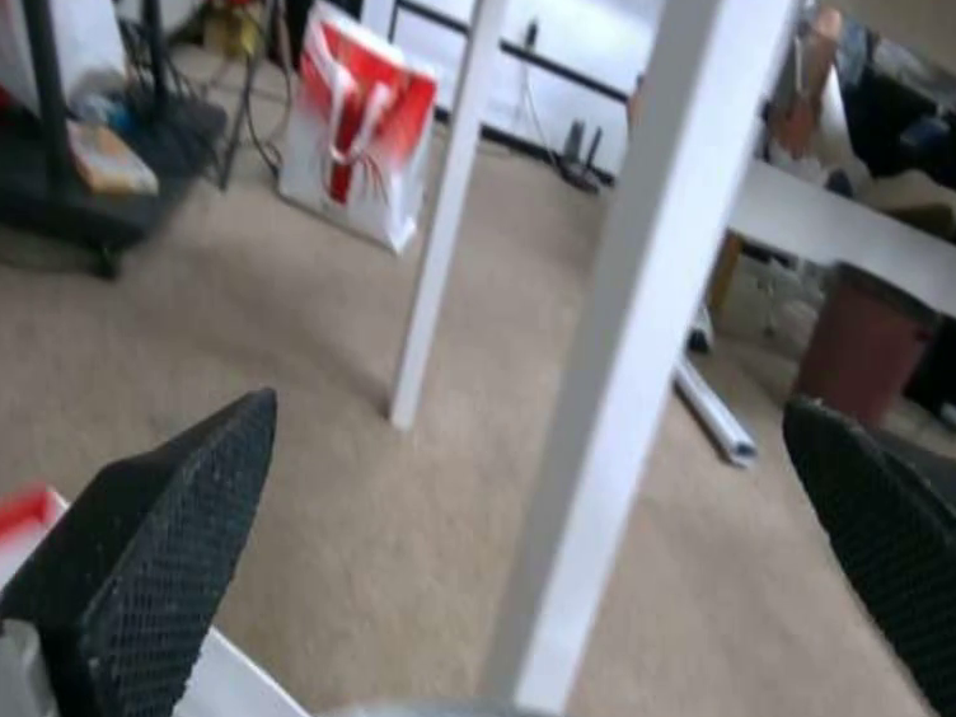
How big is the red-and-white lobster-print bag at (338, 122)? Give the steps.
Actual size ~ 29.5 cm
Edge pixels: (290, 113), (428, 139)
Apparent size = sqrt((428 - 290)**2 + (139 - 113)**2) = 140 px
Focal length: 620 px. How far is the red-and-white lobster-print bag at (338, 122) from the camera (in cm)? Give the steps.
Distance = focal length * actual size / apparent size = 620 * 29.5 / 140 = 130.6 cm
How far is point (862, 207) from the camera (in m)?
1.336
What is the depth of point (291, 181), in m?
1.348
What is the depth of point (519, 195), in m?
2.191
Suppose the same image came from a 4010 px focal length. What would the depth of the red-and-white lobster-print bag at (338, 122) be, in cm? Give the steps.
Distance = focal length * actual size / apparent size = 4010 * 29.5 / 140 = 845.0 cm
